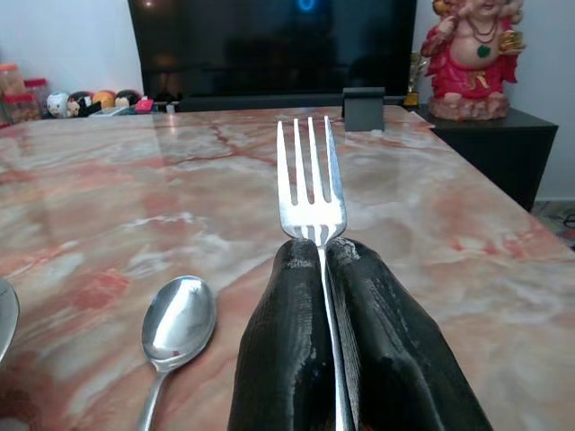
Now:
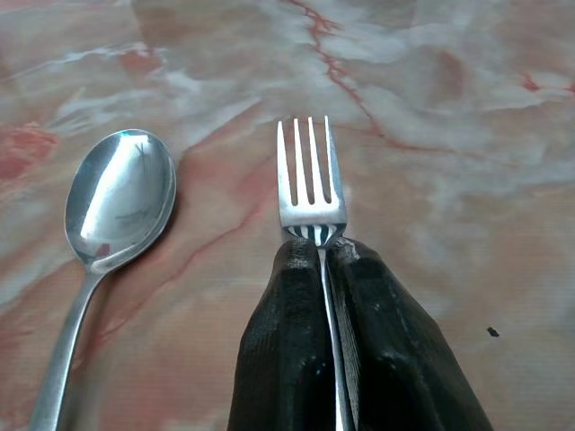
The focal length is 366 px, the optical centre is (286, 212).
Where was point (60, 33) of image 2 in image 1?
[130, 205]
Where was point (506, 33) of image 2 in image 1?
[445, 209]
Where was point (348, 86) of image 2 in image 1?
hidden
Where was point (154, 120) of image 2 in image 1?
[197, 269]
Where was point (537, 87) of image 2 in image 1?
[462, 248]
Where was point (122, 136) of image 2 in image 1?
[183, 280]
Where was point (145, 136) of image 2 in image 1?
[196, 280]
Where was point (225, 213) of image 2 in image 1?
hidden
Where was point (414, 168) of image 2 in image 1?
hidden
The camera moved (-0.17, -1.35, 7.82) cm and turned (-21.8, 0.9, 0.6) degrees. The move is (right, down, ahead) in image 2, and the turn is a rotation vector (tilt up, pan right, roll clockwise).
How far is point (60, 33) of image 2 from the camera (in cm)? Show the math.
Same point in image 1: (130, 205)
Lens distortion: small
With the camera's turn undone = (130, 205) rotated by (21.8, -0.9, -0.6) degrees = (109, 59)
Parallax in x = 109 - 60 = 49 px
Pixels from centre = 109 - 286 = -177 px
Depth = (focal length * move right - pixels from centre * move ahead) / parallax = (366 * (-0.17) - (-177) * 7.82) / 49 = (-62.22 - (-1384.14)) / 49 = 1321.92 / 49 = 27.0 cm
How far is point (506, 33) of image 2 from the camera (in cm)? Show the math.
Same point in image 1: (445, 209)
Lens distortion: small
With the camera's turn undone = (445, 209) rotated by (21.8, -0.9, -0.6) degrees = (450, 61)
Parallax in x = 450 - 506 = -56 px
Pixels from centre = 450 - 286 = 164 px
Depth = (focal length * move right - pixels from centre * move ahead) / parallax = (366 * (-0.17) - 164 * 7.82) / (-56) = (-62.22 - 1282.48) / (-56) = -1344.7 / (-56) = 24.0 cm
